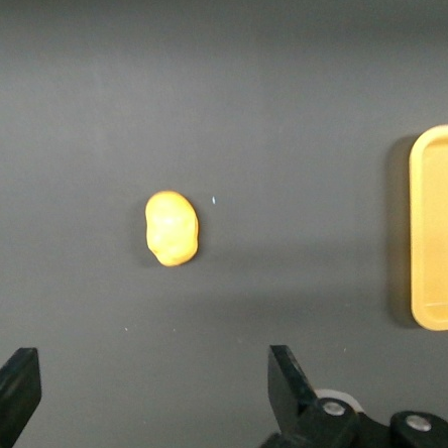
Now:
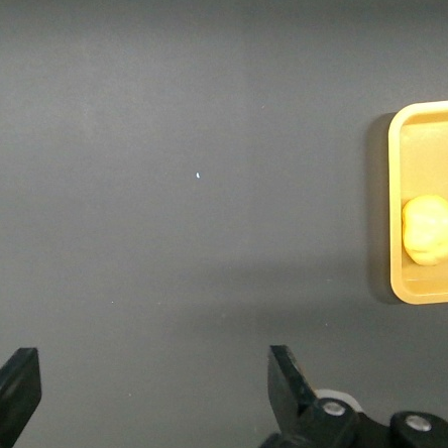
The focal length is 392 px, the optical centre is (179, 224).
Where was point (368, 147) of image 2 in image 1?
[389, 170]
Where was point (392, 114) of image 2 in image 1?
[414, 136]
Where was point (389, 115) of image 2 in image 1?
[412, 137]
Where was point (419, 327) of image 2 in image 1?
[438, 351]
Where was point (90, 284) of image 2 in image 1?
[103, 310]
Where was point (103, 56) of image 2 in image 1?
[115, 77]
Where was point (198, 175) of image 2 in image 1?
[214, 199]
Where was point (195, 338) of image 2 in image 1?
[210, 364]
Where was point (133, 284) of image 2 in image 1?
[148, 310]
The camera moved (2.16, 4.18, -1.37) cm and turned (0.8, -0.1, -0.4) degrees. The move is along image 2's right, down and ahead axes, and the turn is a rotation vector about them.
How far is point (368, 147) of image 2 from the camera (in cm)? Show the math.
Same point in image 1: (389, 170)
Lens distortion: small
With the camera's turn undone = (389, 170) rotated by (-0.8, 0.1, 0.4) degrees = (390, 177)
Disparity in y = 177 - 147 = 30 px
Pixels from centre = 177 - 224 = -47 px
Depth = (focal length × move down - pixels from centre × move ahead) / disparity = (392 × 4.18 - (-47) × (-1.37)) / 30 = (1638.56 - 64.39) / 30 = 1574.17 / 30 = 52.5 cm
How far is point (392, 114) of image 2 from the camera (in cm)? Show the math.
Same point in image 1: (414, 136)
Lens distortion: small
With the camera's turn undone = (414, 136) rotated by (-0.8, 0.1, 0.4) degrees = (415, 143)
Disparity in y = 143 - 114 = 29 px
Pixels from centre = 143 - 224 = -81 px
Depth = (focal length × move down - pixels from centre × move ahead) / disparity = (392 × 4.18 - (-81) × (-1.37)) / 29 = (1638.56 - 110.97) / 29 = 1527.59 / 29 = 52.7 cm
